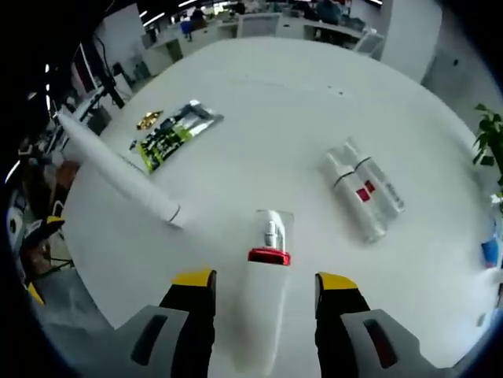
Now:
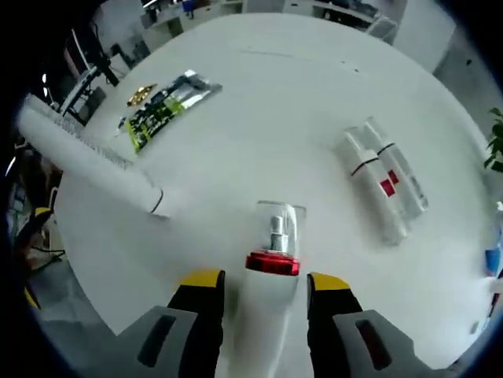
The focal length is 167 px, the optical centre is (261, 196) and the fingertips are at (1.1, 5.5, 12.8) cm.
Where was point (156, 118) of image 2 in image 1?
[166, 143]
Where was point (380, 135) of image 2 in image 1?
[357, 152]
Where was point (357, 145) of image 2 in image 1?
[336, 162]
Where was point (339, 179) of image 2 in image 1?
[322, 192]
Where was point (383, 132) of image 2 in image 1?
[359, 150]
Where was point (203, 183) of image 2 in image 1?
[211, 198]
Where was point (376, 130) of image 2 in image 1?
[354, 148]
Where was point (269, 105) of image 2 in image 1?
[264, 132]
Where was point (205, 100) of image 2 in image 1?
[210, 129]
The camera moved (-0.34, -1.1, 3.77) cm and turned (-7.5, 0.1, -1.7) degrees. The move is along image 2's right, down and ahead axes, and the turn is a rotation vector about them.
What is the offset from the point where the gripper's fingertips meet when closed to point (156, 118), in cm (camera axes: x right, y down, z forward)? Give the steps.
Same point in image 1: (166, 143)
Lens distortion: too large to triangulate
Depth ≈ 19.7 cm
Right of the camera ≈ -16.2 cm
Down from the camera ≈ -12.0 cm
From the fingertips = (right, down, depth) - fingertips = (-16.2, -12.0, 19.7) - (1.1, 5.5, 12.8) = (-17.3, -17.5, 6.9) cm
If I closed now, would that point be between the fingertips? no
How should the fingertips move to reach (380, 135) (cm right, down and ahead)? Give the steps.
Same point in image 1: (357, 152)
Lens distortion: too large to triangulate
Depth ≈ 13.7 cm
Right of the camera ≈ 12.9 cm
Down from the camera ≈ -6.6 cm
From the fingertips = (right, down, depth) - fingertips = (12.9, -6.6, 13.7) - (1.1, 5.5, 12.8) = (11.8, -12.1, 0.9) cm
If I closed now, would that point be between the fingertips? no
